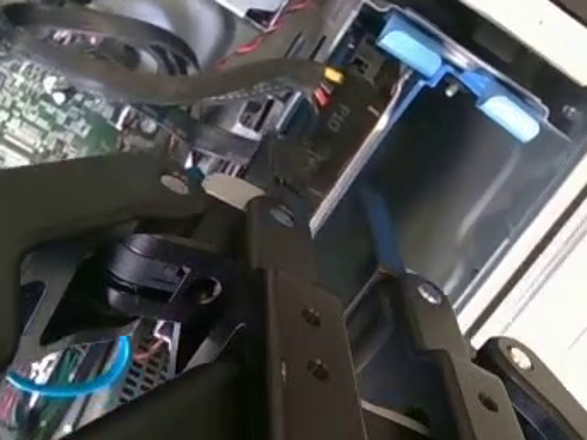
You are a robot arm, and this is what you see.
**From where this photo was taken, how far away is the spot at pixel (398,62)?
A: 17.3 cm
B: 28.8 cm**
A

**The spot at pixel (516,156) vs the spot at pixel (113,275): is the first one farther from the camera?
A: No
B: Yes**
B

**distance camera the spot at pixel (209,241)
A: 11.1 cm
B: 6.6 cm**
A

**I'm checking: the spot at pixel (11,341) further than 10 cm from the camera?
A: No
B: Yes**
A

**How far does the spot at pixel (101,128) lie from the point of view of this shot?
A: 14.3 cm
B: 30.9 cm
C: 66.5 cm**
B

